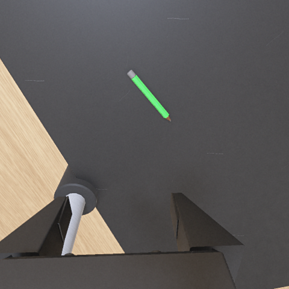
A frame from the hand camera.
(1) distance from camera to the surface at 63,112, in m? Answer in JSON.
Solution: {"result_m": 0.413}
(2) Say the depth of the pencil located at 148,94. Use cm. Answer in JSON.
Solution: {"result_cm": 39.0}
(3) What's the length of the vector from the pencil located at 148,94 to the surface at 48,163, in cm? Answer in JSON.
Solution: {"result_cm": 131.4}
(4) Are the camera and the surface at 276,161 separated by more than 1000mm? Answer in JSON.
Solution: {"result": false}
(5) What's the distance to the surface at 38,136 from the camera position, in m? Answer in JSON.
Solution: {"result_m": 1.426}
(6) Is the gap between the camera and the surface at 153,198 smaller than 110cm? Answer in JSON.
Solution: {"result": true}
